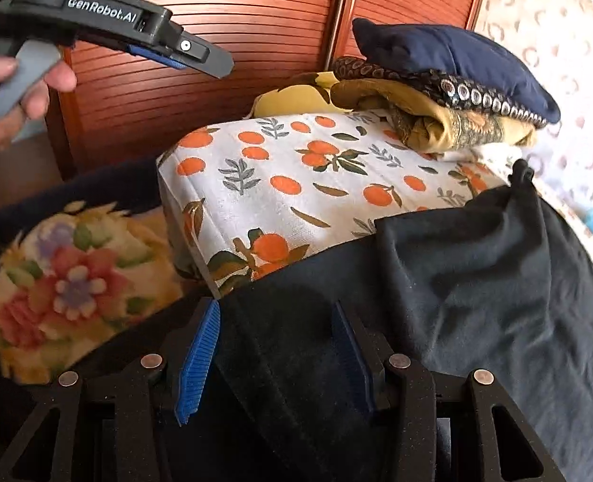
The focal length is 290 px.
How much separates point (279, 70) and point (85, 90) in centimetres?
51.7

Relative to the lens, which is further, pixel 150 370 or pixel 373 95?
pixel 373 95

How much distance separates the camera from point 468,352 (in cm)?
12.4

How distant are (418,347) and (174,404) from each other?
10.2 centimetres

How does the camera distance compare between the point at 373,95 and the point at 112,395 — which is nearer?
the point at 112,395

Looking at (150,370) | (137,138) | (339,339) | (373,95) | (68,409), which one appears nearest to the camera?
(68,409)

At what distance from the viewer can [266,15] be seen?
1.930ft

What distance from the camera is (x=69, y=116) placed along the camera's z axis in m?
0.482

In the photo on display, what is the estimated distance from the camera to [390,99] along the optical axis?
0.283 meters

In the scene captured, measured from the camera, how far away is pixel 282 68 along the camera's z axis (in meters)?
0.734

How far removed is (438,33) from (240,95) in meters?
0.601

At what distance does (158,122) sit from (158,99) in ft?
0.218

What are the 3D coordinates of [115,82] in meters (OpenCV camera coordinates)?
(-0.399, -0.354, 0.503)

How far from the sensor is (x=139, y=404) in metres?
0.055

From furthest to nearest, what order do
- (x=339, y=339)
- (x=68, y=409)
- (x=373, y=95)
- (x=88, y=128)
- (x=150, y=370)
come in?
1. (x=88, y=128)
2. (x=373, y=95)
3. (x=339, y=339)
4. (x=150, y=370)
5. (x=68, y=409)

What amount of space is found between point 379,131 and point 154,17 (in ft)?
0.820

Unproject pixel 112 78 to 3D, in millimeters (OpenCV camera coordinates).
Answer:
(-402, -360, 492)

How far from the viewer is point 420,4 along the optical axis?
29.72 inches

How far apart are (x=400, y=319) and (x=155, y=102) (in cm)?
71.7

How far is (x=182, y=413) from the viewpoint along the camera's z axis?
6.0cm

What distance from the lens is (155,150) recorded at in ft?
2.302

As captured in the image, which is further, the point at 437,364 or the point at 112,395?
the point at 437,364

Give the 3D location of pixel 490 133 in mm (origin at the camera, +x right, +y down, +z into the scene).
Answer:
(228, -121, 275)
